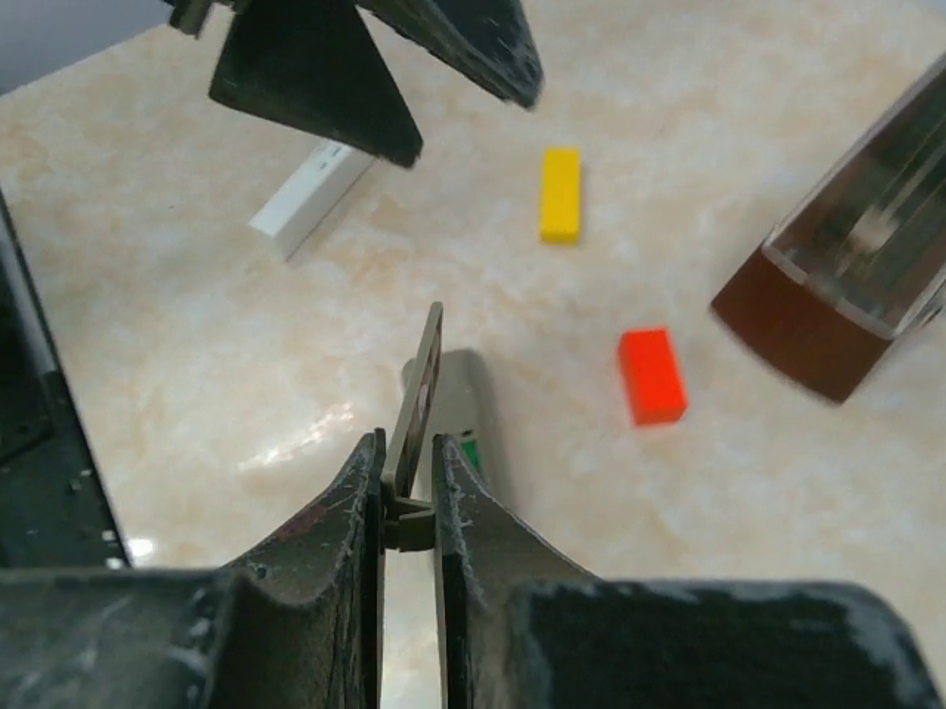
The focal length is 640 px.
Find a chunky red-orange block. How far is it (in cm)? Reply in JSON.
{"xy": [645, 350], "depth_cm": 36.2}
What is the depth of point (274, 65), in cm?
22.5
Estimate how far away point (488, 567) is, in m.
0.08
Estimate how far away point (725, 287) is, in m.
0.38
